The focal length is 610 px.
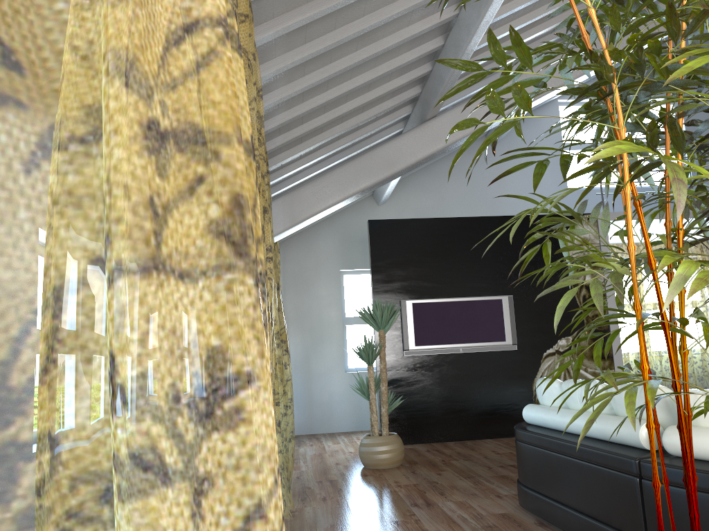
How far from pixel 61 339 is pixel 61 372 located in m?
0.62

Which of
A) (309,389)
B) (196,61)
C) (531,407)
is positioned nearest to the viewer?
(531,407)

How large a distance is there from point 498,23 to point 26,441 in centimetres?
586

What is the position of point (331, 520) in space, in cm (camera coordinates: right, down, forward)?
(-14, 158, 379)

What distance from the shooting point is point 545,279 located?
7.36 metres

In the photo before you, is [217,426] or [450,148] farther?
[217,426]

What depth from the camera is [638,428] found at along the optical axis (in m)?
2.69

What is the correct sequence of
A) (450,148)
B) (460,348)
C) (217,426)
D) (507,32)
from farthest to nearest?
(217,426), (460,348), (450,148), (507,32)

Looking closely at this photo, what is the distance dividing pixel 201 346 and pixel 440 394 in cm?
759

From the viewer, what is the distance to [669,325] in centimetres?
159

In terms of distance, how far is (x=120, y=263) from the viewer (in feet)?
38.4

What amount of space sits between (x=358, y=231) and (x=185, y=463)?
5613 mm

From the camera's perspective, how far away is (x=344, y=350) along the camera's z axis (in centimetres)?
876

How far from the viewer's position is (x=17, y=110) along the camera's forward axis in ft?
20.3

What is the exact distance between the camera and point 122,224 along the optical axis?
11.0m

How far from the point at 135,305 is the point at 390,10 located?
10.2 metres

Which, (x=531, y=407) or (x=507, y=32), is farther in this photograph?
(x=507, y=32)

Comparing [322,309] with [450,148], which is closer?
[450,148]

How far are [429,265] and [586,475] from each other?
4407 mm

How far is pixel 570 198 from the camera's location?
9355 millimetres

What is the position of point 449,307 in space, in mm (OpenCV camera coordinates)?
(1107, 487, 7140)

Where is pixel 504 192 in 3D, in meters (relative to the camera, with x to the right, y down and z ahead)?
(2.26, -1.10, 9.27)

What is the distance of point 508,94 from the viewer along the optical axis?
594cm
